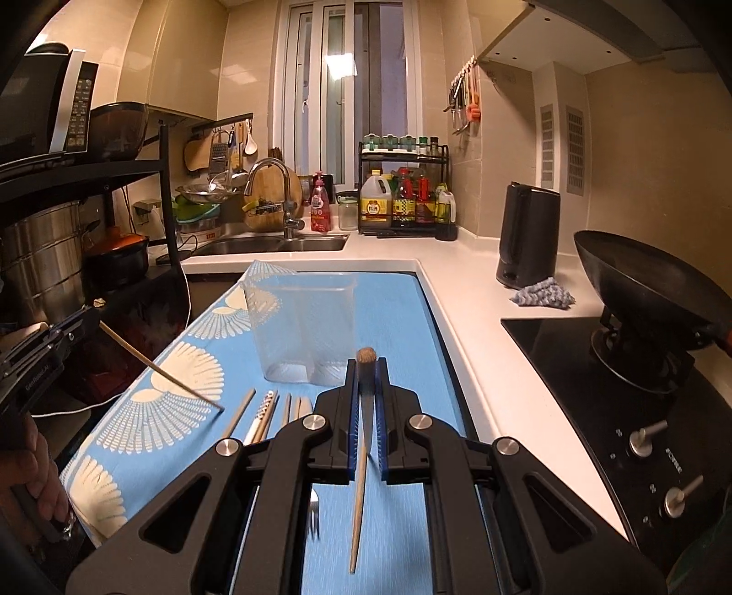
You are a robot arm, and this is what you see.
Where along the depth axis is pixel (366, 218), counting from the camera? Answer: 118 centimetres
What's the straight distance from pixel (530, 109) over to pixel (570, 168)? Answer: 27 centimetres
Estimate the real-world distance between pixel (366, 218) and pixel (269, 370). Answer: 91 centimetres
